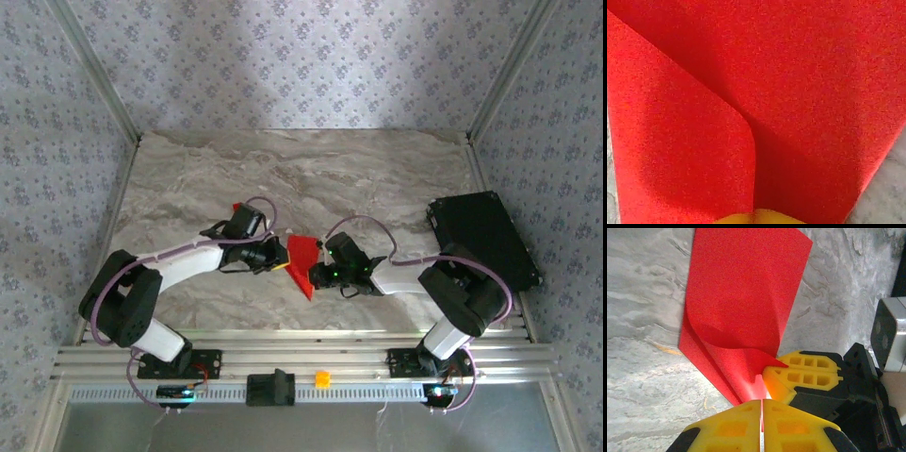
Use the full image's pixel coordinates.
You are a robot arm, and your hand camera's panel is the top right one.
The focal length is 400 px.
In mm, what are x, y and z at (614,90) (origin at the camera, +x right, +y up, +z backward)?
(-45, 7, -126)

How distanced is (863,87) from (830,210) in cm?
2.8

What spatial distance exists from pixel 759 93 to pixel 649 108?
0.127 ft

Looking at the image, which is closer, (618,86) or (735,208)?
(735,208)

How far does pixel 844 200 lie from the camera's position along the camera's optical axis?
3.43 inches

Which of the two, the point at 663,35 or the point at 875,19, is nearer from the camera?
the point at 875,19

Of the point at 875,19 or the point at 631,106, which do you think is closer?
the point at 875,19

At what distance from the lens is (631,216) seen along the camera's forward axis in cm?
12.3

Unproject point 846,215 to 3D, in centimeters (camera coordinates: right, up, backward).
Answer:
(1.9, -2.2, -8.7)

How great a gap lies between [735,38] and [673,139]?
0.034 metres

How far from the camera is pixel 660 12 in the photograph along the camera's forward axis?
11.7cm

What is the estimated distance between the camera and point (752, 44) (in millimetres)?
99

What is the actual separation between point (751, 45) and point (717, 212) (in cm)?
4.3

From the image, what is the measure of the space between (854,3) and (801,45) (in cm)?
1.5

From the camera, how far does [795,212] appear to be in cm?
9.3

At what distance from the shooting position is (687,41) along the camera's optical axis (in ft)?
0.366

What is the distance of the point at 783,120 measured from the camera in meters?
0.094

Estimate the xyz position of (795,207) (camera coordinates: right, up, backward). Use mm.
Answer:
(9, -22, -93)

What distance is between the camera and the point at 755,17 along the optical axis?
9.8cm

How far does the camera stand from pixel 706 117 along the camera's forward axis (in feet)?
0.350
